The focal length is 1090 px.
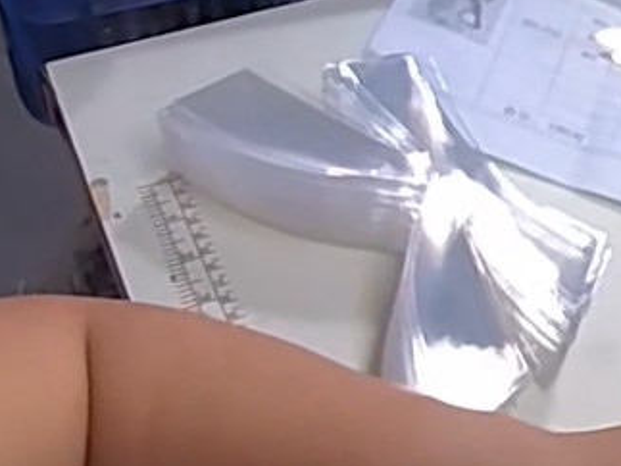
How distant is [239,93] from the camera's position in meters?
0.56

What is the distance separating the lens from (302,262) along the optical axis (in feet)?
1.81

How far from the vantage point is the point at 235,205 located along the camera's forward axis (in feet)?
1.86

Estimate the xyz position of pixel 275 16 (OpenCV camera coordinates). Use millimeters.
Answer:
(-20, -128, 647)

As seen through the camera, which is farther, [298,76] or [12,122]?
[12,122]

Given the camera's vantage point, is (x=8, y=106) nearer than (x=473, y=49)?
No

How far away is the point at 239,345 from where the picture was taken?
387 millimetres

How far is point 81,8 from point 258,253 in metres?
0.21

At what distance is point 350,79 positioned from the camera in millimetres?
567

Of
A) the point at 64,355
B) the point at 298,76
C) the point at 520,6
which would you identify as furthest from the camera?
the point at 520,6

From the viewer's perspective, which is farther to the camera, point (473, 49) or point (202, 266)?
point (473, 49)

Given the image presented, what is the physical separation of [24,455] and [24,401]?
0.02 meters

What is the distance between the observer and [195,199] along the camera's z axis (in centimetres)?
57.1

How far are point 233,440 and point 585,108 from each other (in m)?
0.35

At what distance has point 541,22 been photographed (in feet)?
2.15

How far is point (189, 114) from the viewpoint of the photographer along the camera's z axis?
0.54m

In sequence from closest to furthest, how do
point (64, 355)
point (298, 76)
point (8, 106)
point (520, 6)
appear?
point (64, 355), point (298, 76), point (520, 6), point (8, 106)

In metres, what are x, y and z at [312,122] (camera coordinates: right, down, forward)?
(0.001, -0.056, 0.550)

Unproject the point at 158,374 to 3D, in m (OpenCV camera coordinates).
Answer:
(-0.053, 0.049, 0.377)

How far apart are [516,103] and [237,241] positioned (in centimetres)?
18.3

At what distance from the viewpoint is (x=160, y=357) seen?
38.3 cm

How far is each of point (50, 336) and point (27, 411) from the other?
0.107ft

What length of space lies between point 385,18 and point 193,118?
160mm
